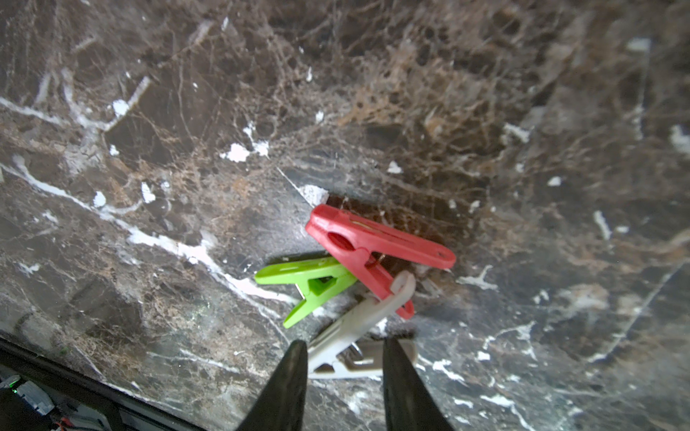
Question: How far is the red clothespin at pixel (348, 235) displaced sideways from the gripper fingers?
Answer: right 0.1 cm

Question: By how much should the gripper move forward to bring its tips level with the red clothespin at pixel (348, 235)?
Answer: 1.5 cm

